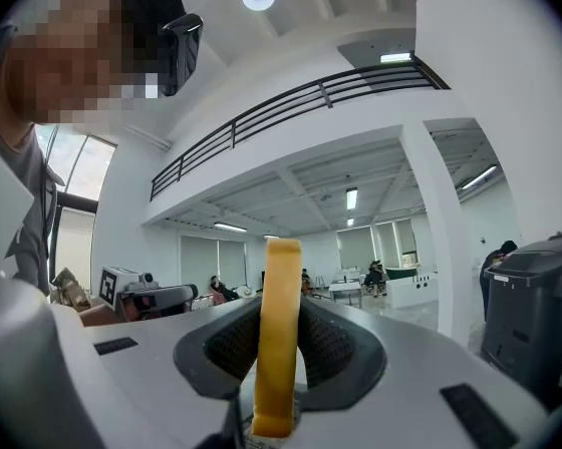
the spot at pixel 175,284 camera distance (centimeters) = 367.4
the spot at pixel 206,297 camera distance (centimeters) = 451.6
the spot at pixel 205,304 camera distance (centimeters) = 432.1
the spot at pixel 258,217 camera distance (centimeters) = 449.7
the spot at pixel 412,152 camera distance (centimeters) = 107.8
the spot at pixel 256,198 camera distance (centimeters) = 314.8
